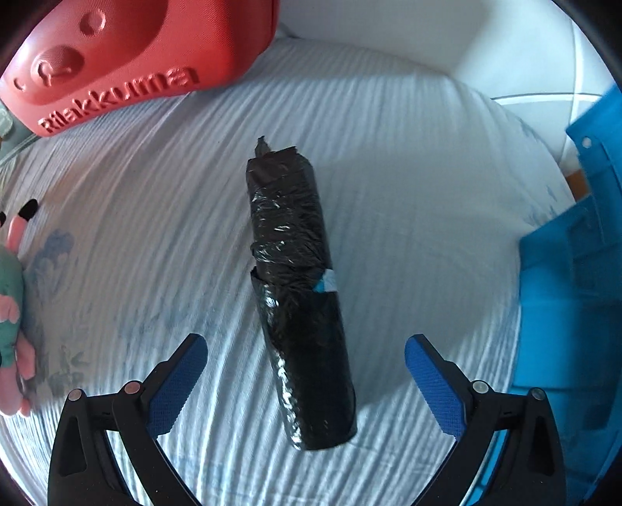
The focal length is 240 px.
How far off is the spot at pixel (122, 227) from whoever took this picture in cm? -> 13.3 cm
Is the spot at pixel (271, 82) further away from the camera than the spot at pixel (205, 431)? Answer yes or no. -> yes
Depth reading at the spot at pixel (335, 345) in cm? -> 9.9 cm
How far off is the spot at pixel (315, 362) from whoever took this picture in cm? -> 9.5 cm
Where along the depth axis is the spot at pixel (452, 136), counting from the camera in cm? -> 17.9 cm
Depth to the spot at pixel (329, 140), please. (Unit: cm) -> 15.9 cm
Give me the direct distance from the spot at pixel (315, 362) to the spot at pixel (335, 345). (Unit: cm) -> 1.1 cm
